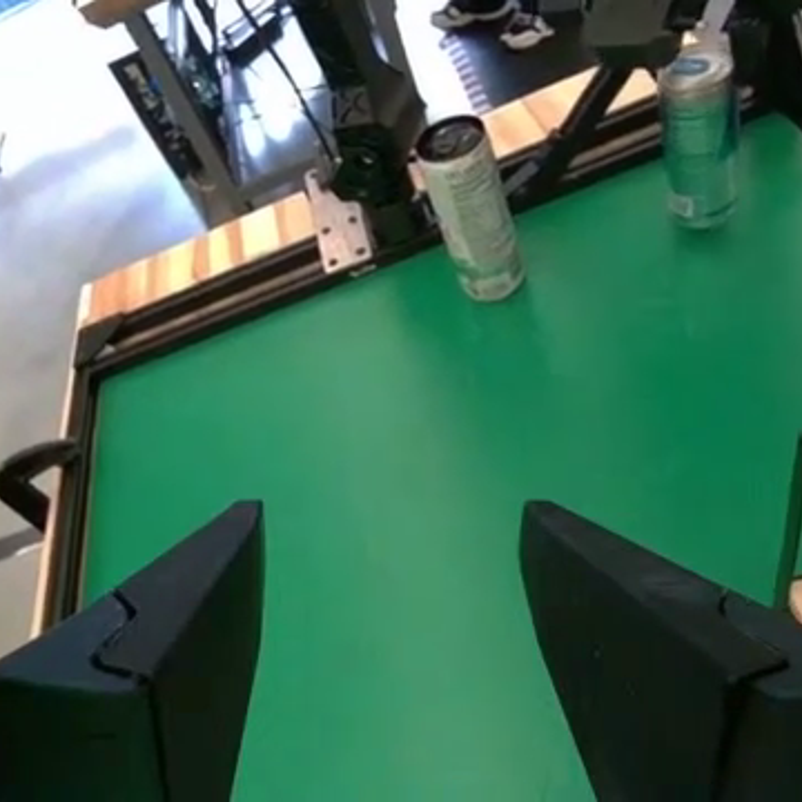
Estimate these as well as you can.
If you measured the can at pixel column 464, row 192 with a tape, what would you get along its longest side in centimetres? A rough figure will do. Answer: Roughly 16 centimeters
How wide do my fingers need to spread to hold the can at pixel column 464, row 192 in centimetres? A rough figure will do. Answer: Roughly 5 centimeters
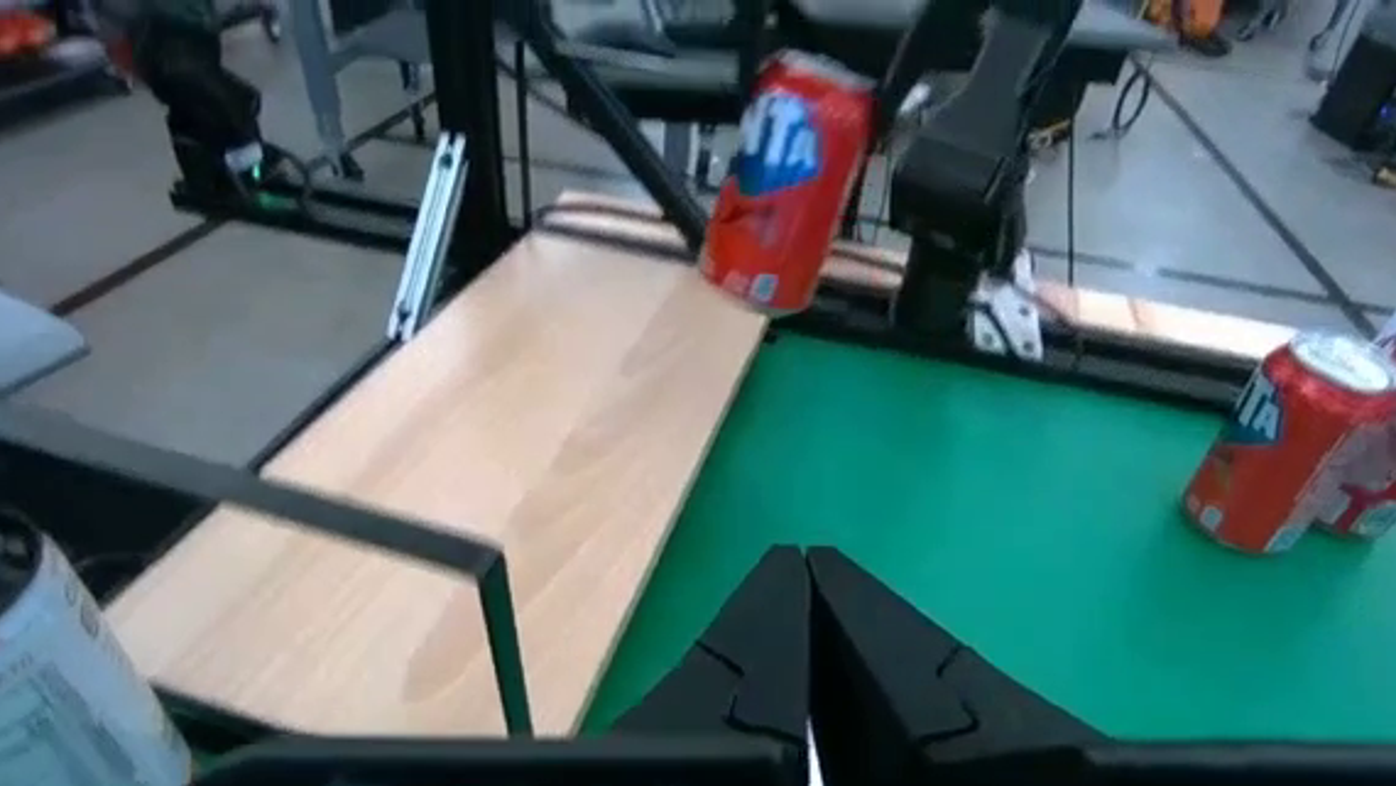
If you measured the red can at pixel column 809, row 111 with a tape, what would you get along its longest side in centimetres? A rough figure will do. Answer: Roughly 12 centimeters
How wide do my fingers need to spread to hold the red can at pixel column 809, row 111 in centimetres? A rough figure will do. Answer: Roughly 6 centimeters
